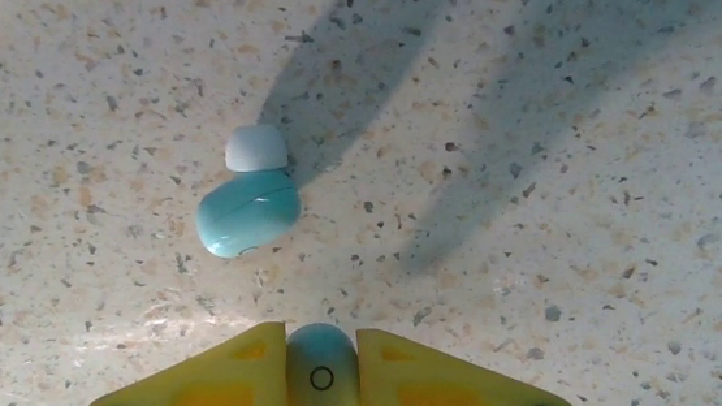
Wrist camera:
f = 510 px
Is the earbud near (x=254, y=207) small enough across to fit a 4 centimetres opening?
yes
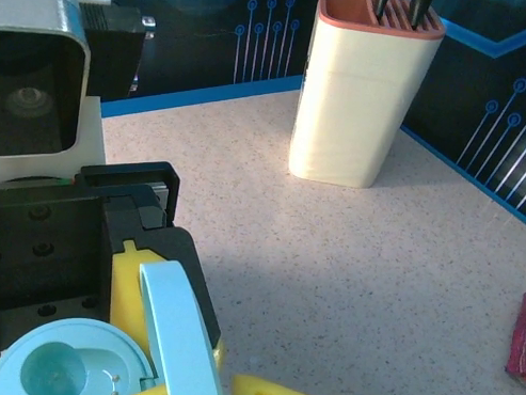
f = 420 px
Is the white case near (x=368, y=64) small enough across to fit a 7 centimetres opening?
no
